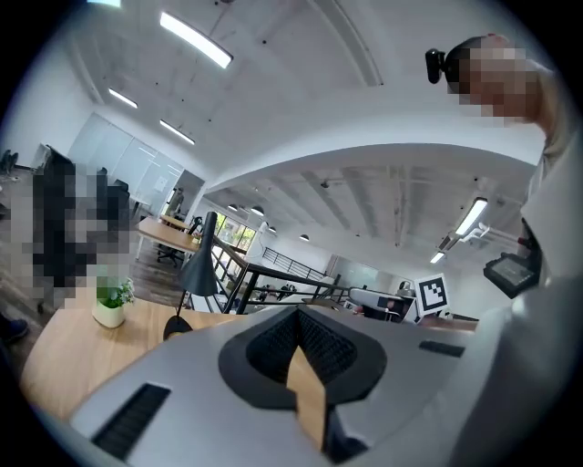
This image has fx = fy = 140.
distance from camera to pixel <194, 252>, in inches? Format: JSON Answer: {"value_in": 62.6}
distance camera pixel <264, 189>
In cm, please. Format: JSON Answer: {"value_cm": 526.3}
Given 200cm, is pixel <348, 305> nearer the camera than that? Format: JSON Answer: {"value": false}
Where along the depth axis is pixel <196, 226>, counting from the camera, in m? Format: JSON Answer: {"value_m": 2.425}
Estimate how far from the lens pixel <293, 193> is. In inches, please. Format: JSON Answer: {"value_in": 192.7}
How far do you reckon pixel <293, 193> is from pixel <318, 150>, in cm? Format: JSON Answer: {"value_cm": 385.2}
